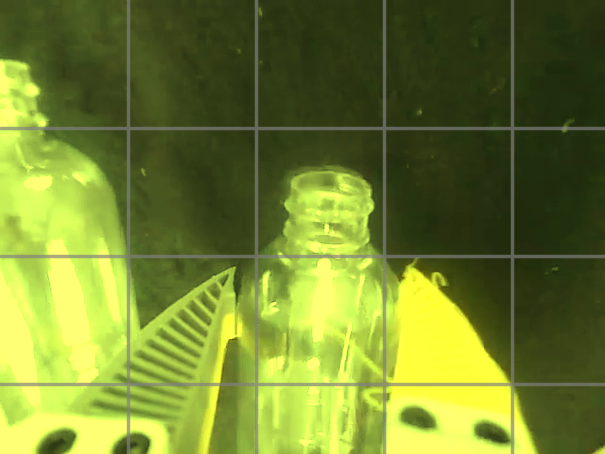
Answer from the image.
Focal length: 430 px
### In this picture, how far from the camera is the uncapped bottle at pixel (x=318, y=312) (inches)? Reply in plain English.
It's 5.0 inches away.

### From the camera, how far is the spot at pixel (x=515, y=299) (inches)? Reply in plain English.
It's 5.4 inches away.

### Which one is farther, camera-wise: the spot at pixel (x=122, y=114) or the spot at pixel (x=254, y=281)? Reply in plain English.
The spot at pixel (x=254, y=281) lies farther out.

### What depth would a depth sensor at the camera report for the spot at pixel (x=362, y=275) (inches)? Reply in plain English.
About 5.3 inches.

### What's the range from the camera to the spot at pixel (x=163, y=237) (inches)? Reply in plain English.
Around 5.2 inches.

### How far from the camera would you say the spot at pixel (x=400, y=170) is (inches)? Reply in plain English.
It's roughly 4.8 inches from the lens.

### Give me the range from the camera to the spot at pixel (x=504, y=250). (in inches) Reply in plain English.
Roughly 5.1 inches from the viewpoint.

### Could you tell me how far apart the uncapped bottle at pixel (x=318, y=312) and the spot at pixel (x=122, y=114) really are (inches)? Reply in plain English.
About 3.1 inches.

